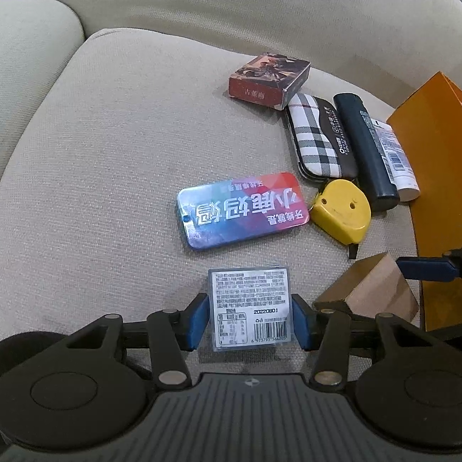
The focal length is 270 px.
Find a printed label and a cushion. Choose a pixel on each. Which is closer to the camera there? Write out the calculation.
Printed label: at (251, 300), depth ≈ 12.7 cm
Cushion: at (138, 121), depth ≈ 19.1 cm
Depths: 12.7 < 19.1
Answer: printed label
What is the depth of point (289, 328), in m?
0.13
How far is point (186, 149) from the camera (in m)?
0.19
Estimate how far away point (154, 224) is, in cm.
16.8
